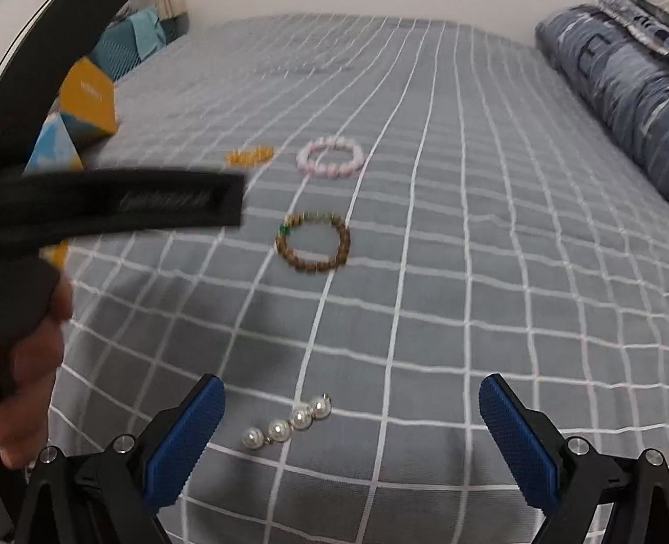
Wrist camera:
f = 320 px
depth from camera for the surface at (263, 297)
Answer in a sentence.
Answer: The estimated depth of the surface at (263, 297) from the camera is 20.8 cm.
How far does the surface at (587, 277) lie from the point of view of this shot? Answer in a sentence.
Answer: The picture puts the surface at (587, 277) at a depth of 20.8 cm.
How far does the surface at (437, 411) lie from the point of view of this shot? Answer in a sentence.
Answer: In this image, the depth of the surface at (437, 411) is roughly 15.6 cm.
